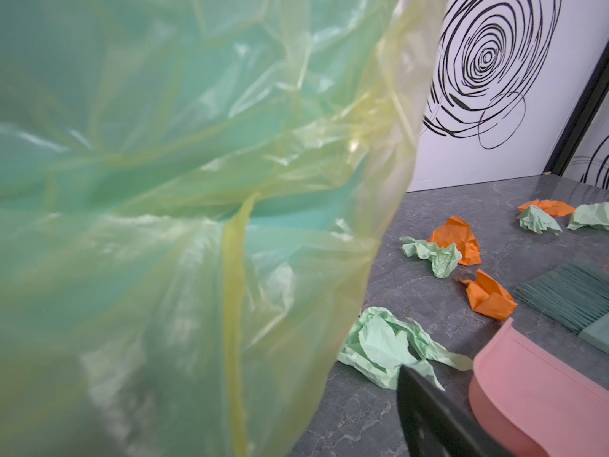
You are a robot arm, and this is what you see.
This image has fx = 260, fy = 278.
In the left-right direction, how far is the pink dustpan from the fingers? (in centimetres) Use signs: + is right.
+21.6
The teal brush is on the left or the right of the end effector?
right
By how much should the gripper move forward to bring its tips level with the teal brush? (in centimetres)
17.9
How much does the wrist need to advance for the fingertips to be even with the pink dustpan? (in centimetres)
5.8
